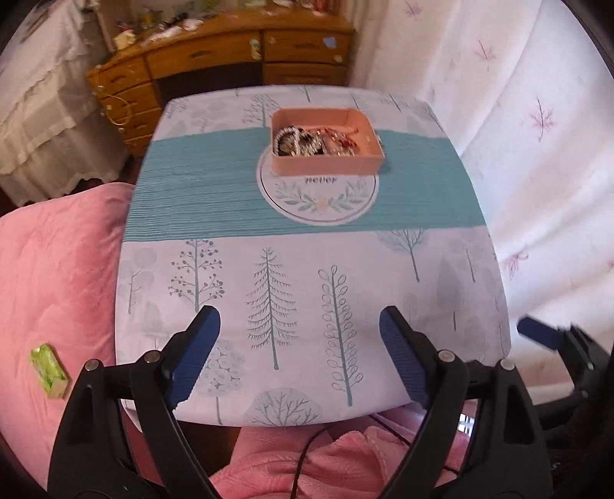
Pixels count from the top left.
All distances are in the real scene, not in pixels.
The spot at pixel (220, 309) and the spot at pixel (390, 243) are 262mm apart.
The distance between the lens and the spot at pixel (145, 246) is 317mm.
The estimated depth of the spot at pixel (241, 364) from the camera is 266mm.
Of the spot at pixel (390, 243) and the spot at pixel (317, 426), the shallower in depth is the spot at pixel (317, 426).
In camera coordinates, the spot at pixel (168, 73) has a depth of 693mm.
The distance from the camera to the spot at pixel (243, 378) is 258mm.
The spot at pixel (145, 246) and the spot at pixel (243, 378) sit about 248mm from each other.
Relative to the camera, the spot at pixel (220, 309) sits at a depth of 291mm.
